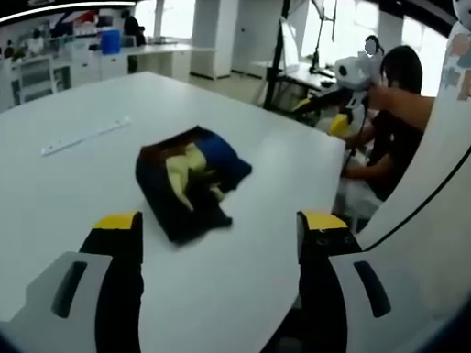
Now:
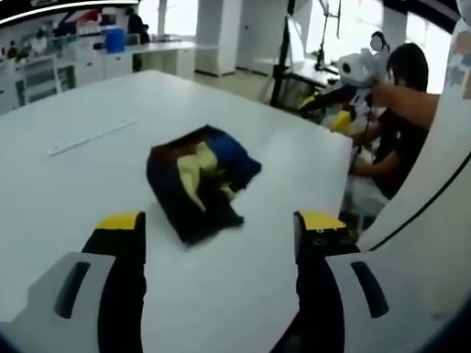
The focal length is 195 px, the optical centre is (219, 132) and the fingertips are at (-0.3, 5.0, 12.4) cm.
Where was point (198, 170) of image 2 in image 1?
[187, 171]
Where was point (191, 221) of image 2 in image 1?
[180, 221]
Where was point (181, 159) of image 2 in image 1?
[170, 160]
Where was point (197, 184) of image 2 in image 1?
[185, 185]
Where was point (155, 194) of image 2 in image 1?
[144, 194]
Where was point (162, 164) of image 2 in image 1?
[150, 164]
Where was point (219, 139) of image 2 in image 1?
[209, 140]
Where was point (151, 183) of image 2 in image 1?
[140, 183]
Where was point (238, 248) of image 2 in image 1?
[228, 248]
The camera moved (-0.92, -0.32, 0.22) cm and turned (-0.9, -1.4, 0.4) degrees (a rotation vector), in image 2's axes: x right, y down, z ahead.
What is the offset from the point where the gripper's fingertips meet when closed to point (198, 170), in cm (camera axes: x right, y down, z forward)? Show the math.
Match in image 1: (187, 171)
Lens distortion: small
With the camera's turn undone = (187, 171) rotated by (0.9, 1.4, -0.4) degrees = (192, 168)
Disparity in x = 192 - 198 = -6 px, too small to triangulate
Depth ~ 29.2 cm
Right of the camera ~ -3.2 cm
Down from the camera ~ 5.9 cm
Offset = (right, down, depth) - fingertips = (-3.2, 5.9, 29.2) - (-0.3, 5.0, 12.4) = (-2.9, 0.9, 16.8) cm
Would the fingertips close on that exact spot? no
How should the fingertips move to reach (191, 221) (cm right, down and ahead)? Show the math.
Match in image 1: (180, 221)
Lens distortion: small
With the camera's turn undone = (180, 221) rotated by (0.9, 1.4, -0.4) degrees = (186, 217)
Disparity in x = 186 - 191 = -5 px, too small to triangulate
Depth ~ 24.8 cm
Right of the camera ~ -3.9 cm
Down from the camera ~ 12.3 cm
Offset = (right, down, depth) - fingertips = (-3.9, 12.3, 24.8) - (-0.3, 5.0, 12.4) = (-3.6, 7.3, 12.4) cm
Would the fingertips close on that exact spot? no
